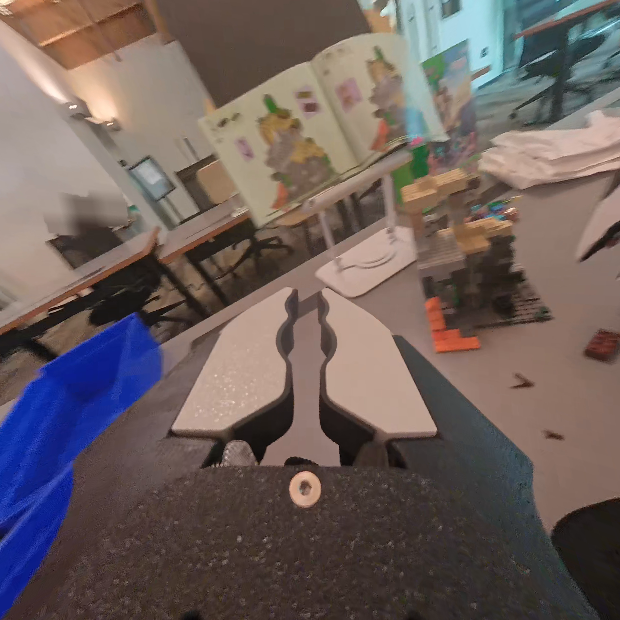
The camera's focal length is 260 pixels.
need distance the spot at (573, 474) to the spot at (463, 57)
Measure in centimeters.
69.7 centimeters.
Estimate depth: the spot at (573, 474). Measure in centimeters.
20.2 centimeters.
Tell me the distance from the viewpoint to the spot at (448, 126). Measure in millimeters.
550 millimeters.
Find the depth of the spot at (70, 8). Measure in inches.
144.1 inches.
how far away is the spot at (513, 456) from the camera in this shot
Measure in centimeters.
19.9 centimeters.
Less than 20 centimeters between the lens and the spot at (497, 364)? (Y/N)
N.
